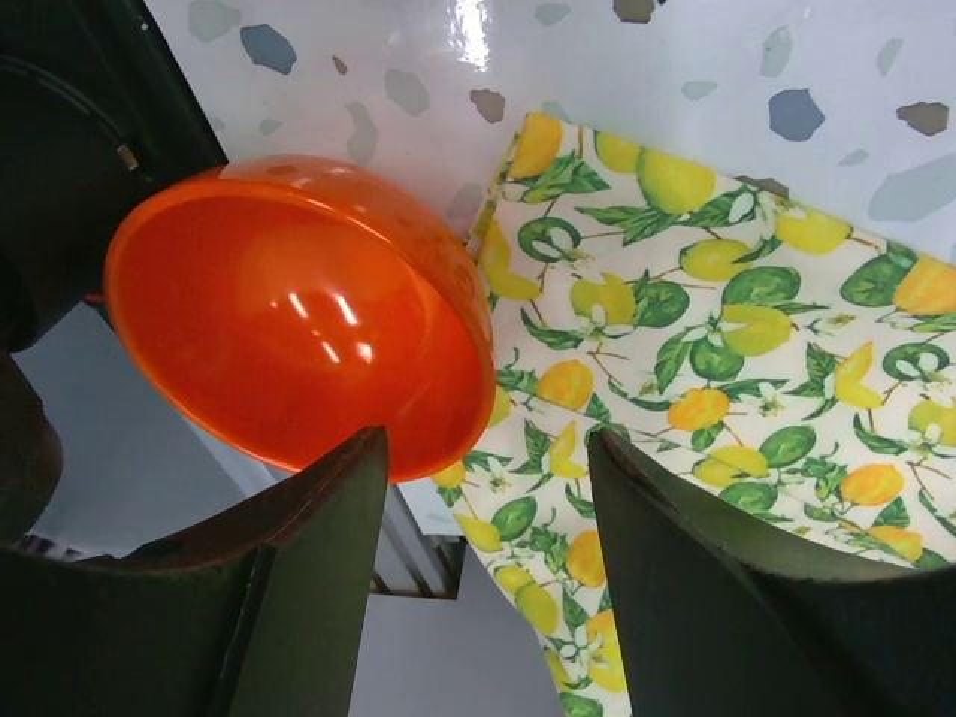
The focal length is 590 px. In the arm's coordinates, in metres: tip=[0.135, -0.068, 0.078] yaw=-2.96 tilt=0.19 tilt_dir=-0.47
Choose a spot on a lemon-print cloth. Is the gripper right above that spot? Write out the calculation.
Lemon-print cloth: pixel (717, 344)
Going straight down, the gripper lands at: (494, 390)
Offset right in the picture ≈ 0.073 m
Offset up in the picture ≈ -0.020 m, after correcting for the viewing angle (in raw pixels, the point is above the landing spot)
Picture right, in the arm's axes = (cos(yaw), sin(yaw)) = (cos(-2.96), sin(-2.96)) = (-0.984, -0.181)
Picture up, in the arm's axes = (-sin(yaw), cos(yaw)) = (0.181, -0.984)
Move = offset right × picture right + offset up × picture up = 0.073 × (-0.984, -0.181) + (-0.020) × (0.181, -0.984) = (-0.075, 0.006) m
Target = tip + move = (0.135, -0.068) + (-0.075, 0.006) = (0.060, -0.062) m
Distance to move = √((-0.075)² + 0.006²) = 0.075 m
Lined up (within 0.02 m)? 0.075 ≥ 0.02, so no
